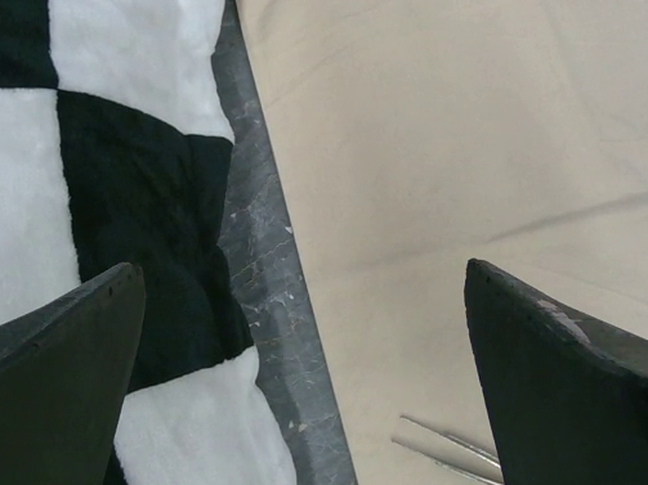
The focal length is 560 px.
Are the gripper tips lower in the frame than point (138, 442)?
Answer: no
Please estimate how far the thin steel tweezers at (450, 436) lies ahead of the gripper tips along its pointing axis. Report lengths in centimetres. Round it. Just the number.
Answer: 4
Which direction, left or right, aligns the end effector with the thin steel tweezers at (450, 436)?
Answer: right
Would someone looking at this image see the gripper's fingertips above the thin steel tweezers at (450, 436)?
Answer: yes
